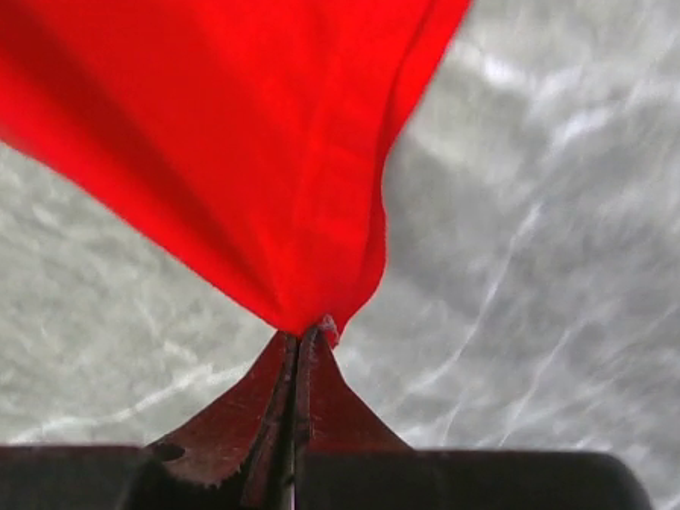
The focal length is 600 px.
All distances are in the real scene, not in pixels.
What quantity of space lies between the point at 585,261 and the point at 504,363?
48 millimetres

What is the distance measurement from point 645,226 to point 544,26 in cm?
7.6

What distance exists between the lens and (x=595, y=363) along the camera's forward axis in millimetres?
224

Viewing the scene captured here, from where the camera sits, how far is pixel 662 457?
0.242m

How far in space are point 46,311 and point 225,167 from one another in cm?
9.3

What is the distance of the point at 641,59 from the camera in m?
0.181

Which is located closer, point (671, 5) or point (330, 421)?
point (330, 421)

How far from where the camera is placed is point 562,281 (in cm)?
21.1

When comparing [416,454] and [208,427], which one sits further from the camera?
[208,427]

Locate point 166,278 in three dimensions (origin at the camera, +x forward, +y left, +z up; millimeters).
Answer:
(212, 62, -8)

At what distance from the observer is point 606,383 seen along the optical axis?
228 mm

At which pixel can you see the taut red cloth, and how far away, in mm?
(205, 88), 181 mm

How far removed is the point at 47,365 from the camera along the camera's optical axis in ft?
0.746

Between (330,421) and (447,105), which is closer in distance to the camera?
(330,421)

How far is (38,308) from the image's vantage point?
0.713 ft

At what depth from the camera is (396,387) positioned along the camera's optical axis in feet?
0.754

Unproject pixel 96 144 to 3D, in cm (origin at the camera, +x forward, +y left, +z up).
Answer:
(17.8, 7.4, 3.3)

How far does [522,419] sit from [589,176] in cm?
9.9
